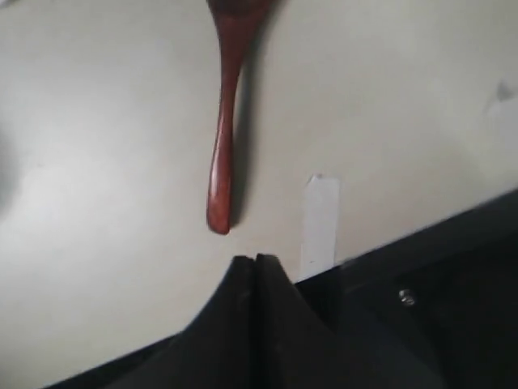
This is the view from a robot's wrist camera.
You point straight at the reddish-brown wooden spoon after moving 0.8 centimetres left and 7.6 centimetres up.
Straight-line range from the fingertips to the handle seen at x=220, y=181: 10.8 centimetres.
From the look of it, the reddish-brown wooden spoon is 18.8 centimetres from the camera.
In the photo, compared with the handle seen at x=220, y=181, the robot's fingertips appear lower.
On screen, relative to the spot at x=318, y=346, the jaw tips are higher.
